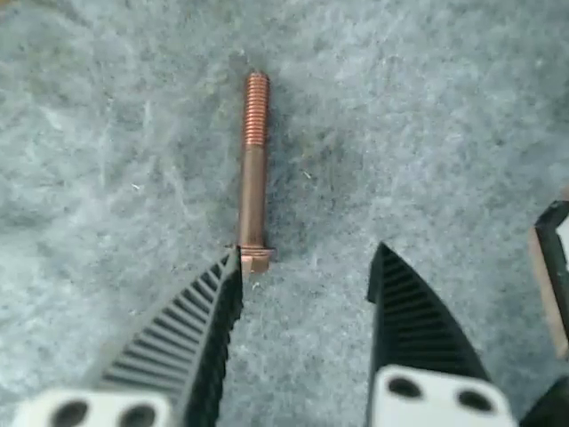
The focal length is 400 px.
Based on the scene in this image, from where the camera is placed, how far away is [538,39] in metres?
0.139

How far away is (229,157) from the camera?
0.489ft

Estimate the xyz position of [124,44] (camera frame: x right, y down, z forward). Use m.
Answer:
(-0.058, -0.062, 0.145)

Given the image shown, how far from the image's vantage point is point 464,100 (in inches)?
5.64

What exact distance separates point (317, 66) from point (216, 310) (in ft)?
0.304

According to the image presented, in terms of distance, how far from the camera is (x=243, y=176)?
0.140 metres

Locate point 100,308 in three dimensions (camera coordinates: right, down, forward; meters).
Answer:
(-0.073, 0.036, 0.159)

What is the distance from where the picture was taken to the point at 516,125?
0.144 metres

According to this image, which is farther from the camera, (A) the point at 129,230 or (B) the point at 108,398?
(A) the point at 129,230

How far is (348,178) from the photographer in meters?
0.149

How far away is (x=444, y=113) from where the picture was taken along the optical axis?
14.4 cm

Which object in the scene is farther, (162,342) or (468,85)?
(468,85)

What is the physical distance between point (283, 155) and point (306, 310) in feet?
0.198

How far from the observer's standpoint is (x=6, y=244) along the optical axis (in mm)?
157

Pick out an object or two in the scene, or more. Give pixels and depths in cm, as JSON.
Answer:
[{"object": "copper bolt", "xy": [252, 169], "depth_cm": 13.9}]

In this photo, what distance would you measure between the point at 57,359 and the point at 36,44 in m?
0.122

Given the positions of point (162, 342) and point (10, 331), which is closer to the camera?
point (162, 342)

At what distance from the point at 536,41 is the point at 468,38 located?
24 millimetres
